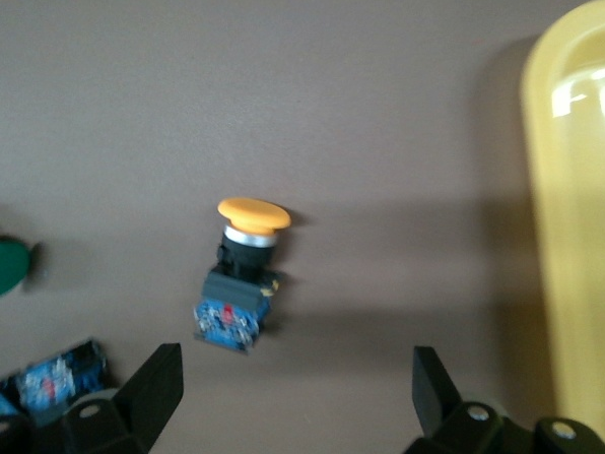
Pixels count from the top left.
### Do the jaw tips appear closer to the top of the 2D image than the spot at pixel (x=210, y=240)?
no

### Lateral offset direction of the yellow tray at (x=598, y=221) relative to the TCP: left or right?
right

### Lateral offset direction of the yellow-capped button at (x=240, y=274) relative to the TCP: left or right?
left

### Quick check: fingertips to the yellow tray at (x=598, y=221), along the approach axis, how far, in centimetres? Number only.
5.0

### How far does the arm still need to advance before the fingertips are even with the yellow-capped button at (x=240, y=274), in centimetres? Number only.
5.3

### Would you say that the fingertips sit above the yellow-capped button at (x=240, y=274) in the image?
no

